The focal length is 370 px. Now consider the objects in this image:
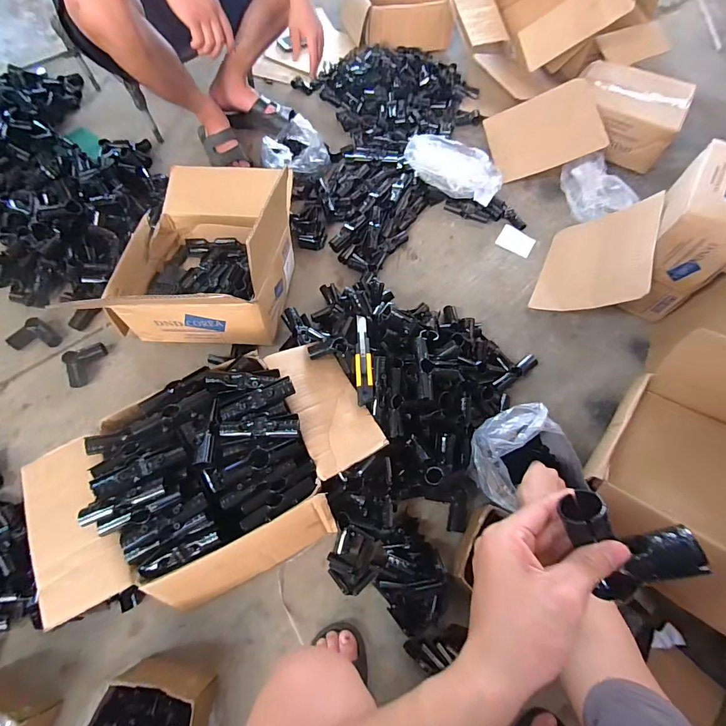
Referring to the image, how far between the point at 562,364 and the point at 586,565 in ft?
2.45

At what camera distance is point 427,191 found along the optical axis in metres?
1.10

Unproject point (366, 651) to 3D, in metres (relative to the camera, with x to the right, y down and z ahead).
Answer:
(0.006, 0.509, 0.662)

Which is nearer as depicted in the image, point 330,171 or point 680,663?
point 680,663

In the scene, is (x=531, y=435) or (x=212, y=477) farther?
(x=531, y=435)

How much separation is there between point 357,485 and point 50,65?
1.74m

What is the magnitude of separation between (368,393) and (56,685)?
28.28 inches

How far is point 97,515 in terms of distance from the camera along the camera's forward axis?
0.56 meters

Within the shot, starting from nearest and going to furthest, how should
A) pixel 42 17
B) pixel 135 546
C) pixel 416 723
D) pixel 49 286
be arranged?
pixel 416 723 < pixel 135 546 < pixel 49 286 < pixel 42 17

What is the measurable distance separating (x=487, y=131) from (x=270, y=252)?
94.9 cm

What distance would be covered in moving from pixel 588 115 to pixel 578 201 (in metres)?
0.25

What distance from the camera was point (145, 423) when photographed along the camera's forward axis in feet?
2.05

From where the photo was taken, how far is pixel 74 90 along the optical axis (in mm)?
1249

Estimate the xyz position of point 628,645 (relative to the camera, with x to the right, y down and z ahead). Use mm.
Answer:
(260, 277, 367)

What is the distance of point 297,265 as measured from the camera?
999mm

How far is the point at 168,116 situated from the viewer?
1.14 m

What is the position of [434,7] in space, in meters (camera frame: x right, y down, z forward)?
(0.261, -1.298, 1.366)

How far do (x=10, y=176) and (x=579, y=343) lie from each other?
5.220 feet

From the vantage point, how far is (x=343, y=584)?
668 mm

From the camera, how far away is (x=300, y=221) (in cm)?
104.5

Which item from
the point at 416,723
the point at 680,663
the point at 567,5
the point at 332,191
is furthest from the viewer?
the point at 567,5

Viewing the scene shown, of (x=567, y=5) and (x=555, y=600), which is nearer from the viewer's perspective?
(x=555, y=600)

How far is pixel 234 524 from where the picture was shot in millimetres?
598
